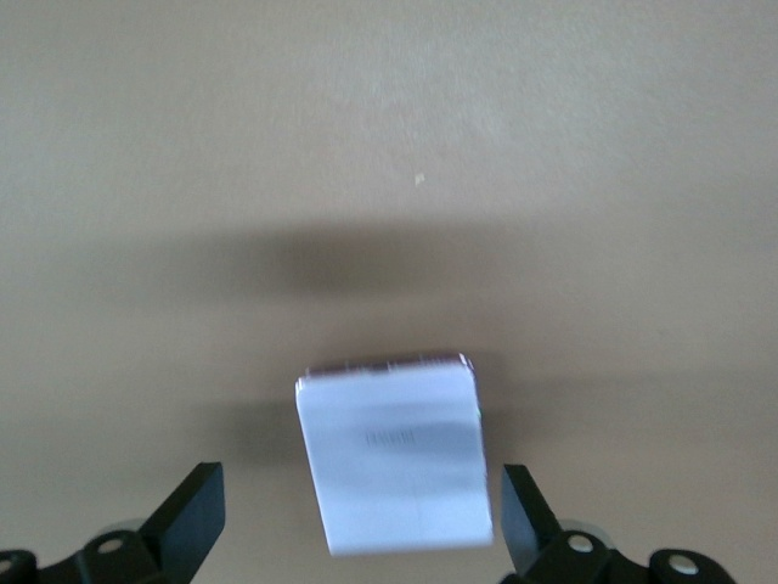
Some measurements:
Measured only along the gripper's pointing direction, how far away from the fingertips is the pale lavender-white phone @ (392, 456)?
0.032 m

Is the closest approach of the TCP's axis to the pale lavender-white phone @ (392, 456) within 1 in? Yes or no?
Yes

